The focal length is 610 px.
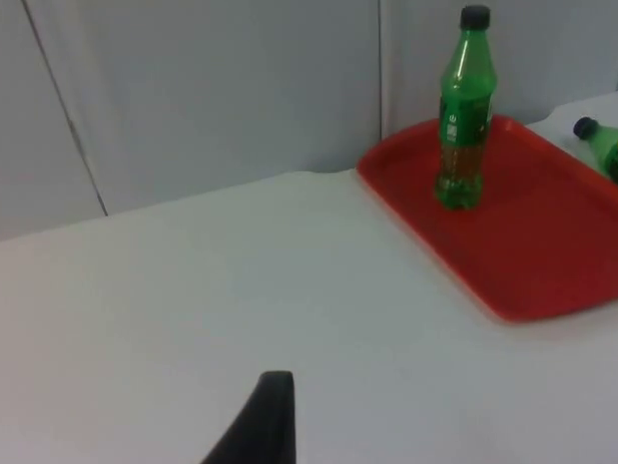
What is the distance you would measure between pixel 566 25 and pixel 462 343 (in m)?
0.524

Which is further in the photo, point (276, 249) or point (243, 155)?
point (243, 155)

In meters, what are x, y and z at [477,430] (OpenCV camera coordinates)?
(0.143, 0.168, 0.521)

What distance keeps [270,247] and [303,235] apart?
0.045m

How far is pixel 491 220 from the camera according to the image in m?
0.741

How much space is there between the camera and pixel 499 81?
35.07 inches

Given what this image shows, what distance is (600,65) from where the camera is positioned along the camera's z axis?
0.932 m

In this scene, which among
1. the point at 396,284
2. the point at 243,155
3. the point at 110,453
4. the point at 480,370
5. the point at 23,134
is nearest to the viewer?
the point at 110,453

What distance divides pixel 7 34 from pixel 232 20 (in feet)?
0.788

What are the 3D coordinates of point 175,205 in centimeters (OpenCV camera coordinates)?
(-17.9, -3.5, 82.6)

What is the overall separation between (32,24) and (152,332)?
0.347 m

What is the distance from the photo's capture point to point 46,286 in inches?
28.31

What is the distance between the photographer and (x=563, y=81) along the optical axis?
92.9cm

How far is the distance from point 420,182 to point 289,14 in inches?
10.59

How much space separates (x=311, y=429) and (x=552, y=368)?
0.228 meters

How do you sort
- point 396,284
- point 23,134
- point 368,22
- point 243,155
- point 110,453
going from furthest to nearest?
1. point 243,155
2. point 368,22
3. point 23,134
4. point 396,284
5. point 110,453

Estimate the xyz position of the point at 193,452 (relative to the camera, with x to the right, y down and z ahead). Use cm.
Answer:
(-9.9, 18.9, 52.7)

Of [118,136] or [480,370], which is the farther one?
[118,136]

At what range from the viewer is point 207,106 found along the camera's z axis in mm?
772

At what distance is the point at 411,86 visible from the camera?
848mm

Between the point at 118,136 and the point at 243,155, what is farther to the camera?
the point at 243,155

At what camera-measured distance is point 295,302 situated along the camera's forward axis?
0.662 meters

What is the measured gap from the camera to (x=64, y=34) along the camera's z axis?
0.673 m
